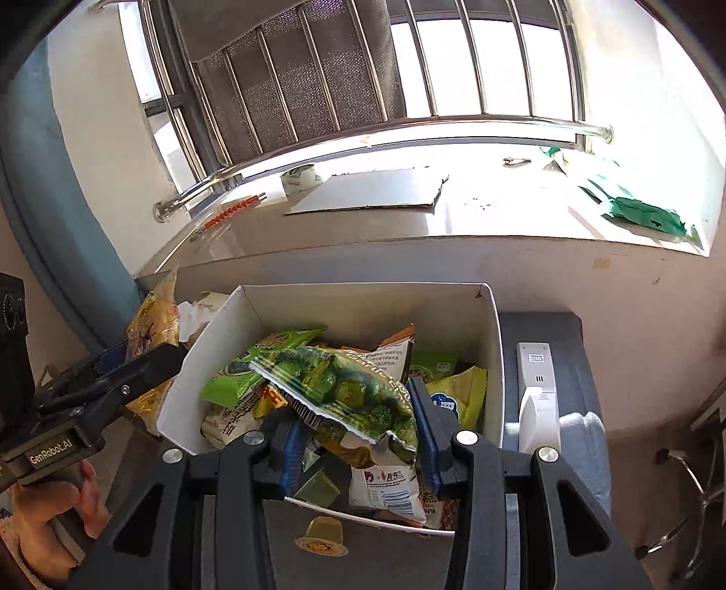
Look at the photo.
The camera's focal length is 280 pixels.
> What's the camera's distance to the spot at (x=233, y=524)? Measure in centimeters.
4.3cm.
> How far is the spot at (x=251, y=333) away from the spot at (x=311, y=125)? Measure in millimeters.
606mm.
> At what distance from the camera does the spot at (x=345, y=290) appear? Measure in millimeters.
282mm.
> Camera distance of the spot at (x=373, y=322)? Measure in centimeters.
30.1cm.
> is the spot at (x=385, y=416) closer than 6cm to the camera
No.
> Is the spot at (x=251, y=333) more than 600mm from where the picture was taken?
No.
